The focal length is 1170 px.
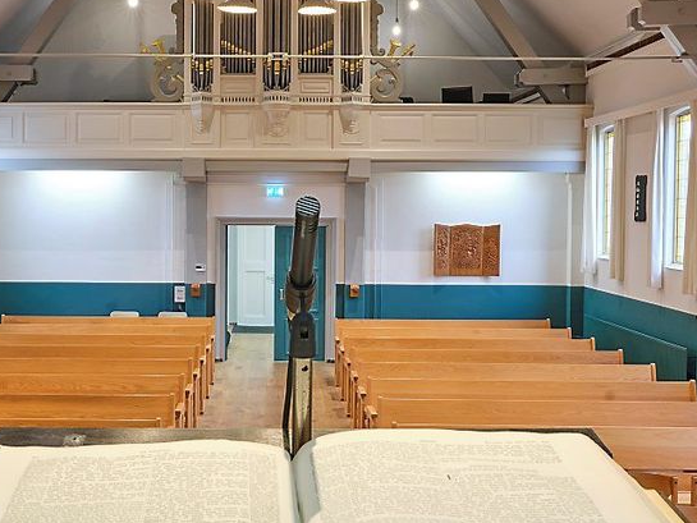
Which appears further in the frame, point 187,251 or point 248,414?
point 187,251

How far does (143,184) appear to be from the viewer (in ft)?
55.1

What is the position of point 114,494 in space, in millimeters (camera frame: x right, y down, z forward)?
(-397, 395, 1956)

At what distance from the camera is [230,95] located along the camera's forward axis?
15.6 meters

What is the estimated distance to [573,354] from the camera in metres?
11.0

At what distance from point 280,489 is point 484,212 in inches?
599

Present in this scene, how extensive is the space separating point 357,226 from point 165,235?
276 cm

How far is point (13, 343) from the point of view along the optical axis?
11016mm

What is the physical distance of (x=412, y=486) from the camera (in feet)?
6.57

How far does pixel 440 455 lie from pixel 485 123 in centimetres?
1394

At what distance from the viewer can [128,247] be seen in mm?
16785

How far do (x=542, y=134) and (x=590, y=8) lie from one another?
7.48 ft

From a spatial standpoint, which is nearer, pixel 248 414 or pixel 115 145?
pixel 248 414

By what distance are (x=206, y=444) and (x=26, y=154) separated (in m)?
13.9

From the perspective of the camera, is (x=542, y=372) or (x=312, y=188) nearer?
(x=542, y=372)

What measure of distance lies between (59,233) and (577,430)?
14893 millimetres

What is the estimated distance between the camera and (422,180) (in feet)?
55.6

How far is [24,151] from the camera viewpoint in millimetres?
15387

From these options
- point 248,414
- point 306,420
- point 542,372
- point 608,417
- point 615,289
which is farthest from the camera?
point 615,289

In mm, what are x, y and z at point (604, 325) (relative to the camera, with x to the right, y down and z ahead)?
(3289, 832, 15377)

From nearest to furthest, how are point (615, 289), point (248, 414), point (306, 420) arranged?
point (306, 420), point (248, 414), point (615, 289)

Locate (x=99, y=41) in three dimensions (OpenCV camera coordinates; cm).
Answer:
(-361, -318, 1692)

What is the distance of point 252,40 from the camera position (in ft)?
51.3
